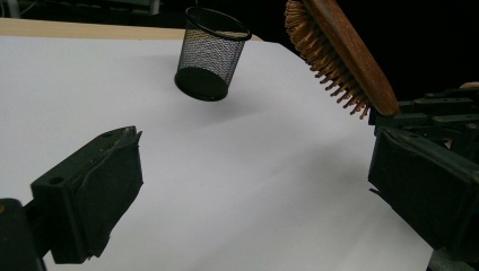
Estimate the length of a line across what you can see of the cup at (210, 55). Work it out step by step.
Physical size ~ 7.5 cm
Edge pixels: (182, 44), (236, 66)
Size in pixels = sqrt((236 - 182)**2 + (66 - 44)**2) = 58 px
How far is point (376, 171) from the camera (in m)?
0.09
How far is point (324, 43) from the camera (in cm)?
19.2
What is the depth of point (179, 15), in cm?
117.0
